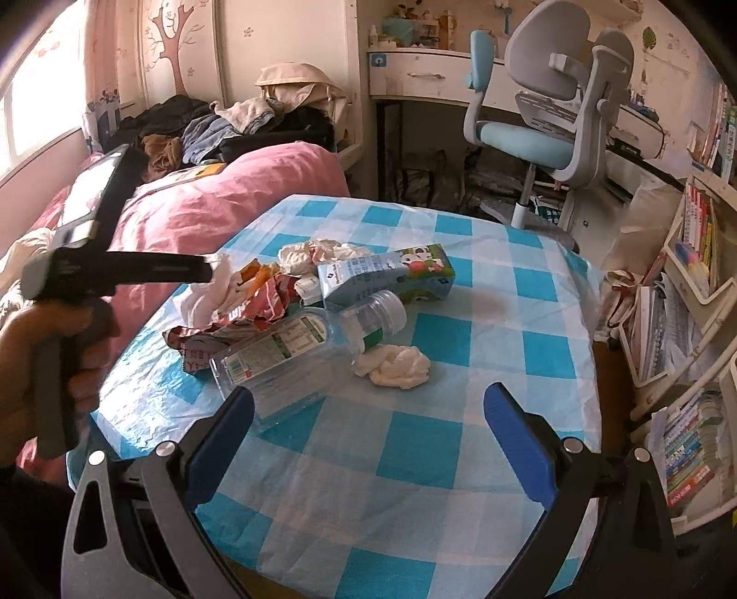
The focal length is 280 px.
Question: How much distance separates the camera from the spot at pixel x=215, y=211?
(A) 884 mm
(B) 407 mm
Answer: (B)

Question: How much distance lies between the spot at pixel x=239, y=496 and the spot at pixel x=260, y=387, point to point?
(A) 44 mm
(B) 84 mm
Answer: (B)

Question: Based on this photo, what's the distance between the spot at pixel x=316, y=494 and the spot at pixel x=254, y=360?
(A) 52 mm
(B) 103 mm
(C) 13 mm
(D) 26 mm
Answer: (B)

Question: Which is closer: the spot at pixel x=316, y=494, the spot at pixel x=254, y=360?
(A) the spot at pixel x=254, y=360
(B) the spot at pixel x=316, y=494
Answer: (B)

